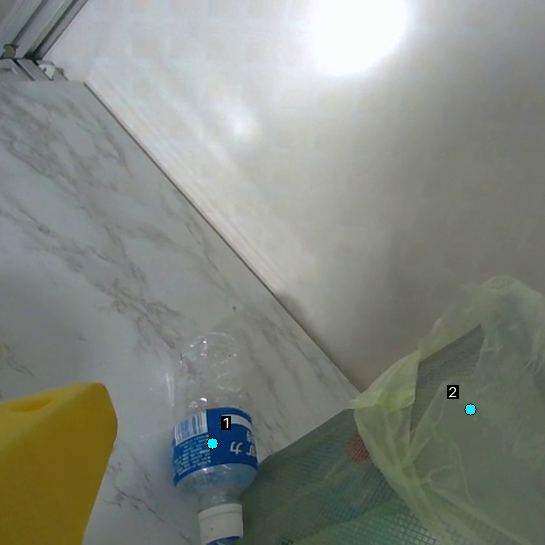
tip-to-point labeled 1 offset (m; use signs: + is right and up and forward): (-0.092, -0.200, 0.153)
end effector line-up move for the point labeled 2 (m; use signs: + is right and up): (0.070, -0.105)
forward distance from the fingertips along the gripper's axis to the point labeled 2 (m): 0.099
